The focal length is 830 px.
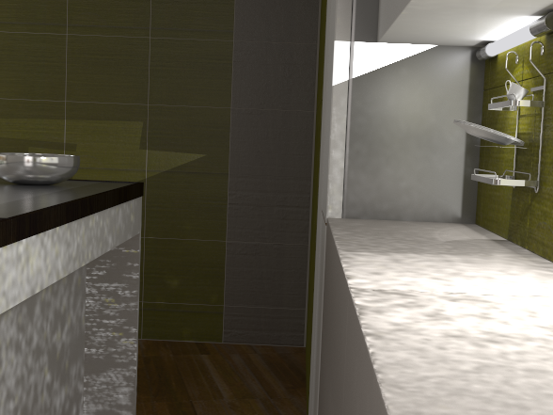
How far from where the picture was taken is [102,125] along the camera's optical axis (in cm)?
525

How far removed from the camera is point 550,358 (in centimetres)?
98

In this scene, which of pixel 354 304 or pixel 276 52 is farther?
pixel 276 52

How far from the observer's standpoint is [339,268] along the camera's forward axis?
1734 millimetres

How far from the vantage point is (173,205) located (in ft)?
17.3

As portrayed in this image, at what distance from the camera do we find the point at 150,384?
14.5ft

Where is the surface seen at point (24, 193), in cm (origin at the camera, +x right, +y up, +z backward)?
(-76, 4, -252)

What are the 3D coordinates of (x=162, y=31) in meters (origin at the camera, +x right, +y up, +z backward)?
(-0.71, 1.09, -5.19)

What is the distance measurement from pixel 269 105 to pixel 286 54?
336 mm

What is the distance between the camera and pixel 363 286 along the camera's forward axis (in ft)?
4.62

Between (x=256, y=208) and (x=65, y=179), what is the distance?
2.45m

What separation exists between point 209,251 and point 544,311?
413 centimetres

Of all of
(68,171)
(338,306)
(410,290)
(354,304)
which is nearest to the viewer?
(354,304)

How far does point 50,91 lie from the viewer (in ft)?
17.2

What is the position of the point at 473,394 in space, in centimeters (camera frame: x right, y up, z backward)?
(19, -18, -82)

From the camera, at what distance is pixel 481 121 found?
101 inches

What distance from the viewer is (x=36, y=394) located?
2679 millimetres

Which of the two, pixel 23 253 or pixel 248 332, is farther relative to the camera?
pixel 248 332

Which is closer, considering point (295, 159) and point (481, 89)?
point (481, 89)

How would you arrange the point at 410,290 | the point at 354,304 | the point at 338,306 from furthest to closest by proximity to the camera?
the point at 338,306 → the point at 410,290 → the point at 354,304

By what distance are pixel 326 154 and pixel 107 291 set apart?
107 cm

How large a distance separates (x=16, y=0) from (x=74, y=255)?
340 cm

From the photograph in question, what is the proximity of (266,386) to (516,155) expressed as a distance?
8.71 feet
